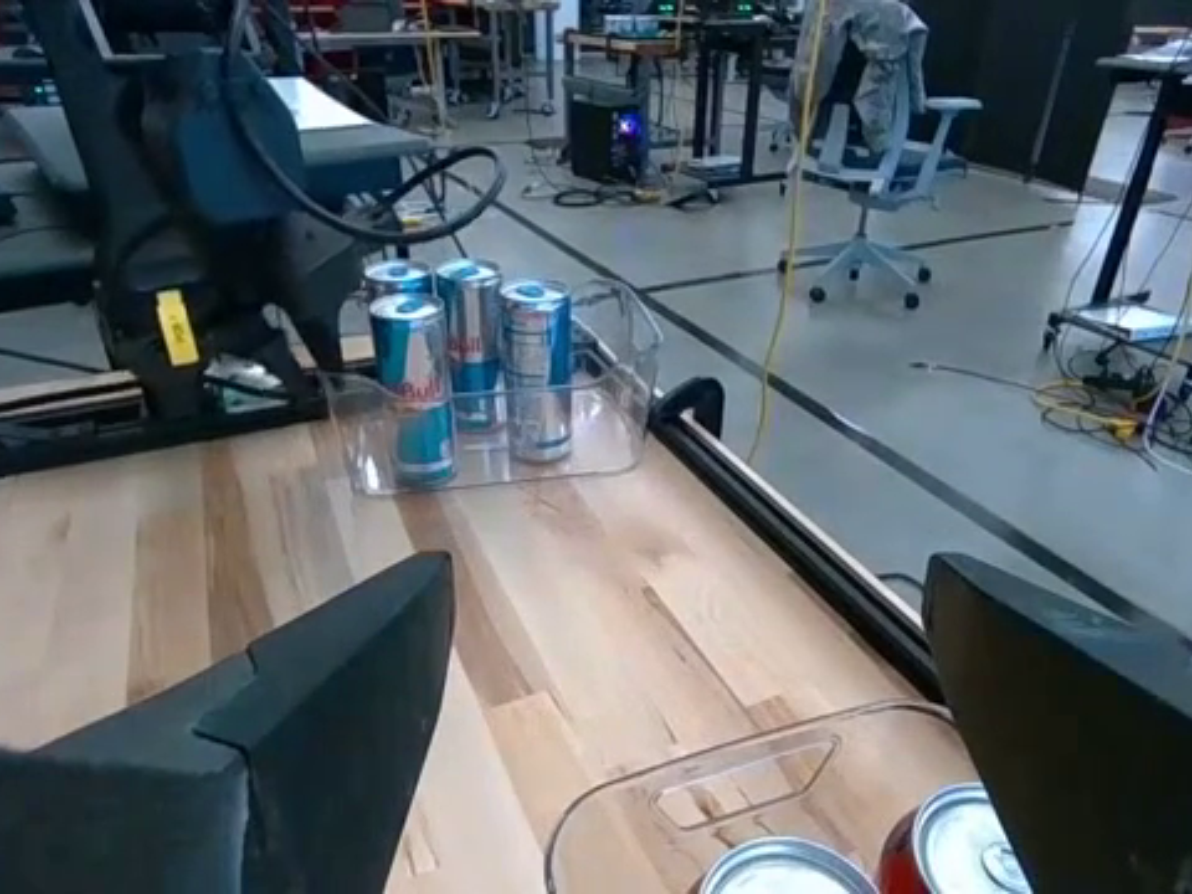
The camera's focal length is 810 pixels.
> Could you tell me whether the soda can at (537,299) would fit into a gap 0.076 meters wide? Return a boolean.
True
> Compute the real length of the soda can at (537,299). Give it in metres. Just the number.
0.139
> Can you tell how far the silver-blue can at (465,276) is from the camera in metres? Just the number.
0.615
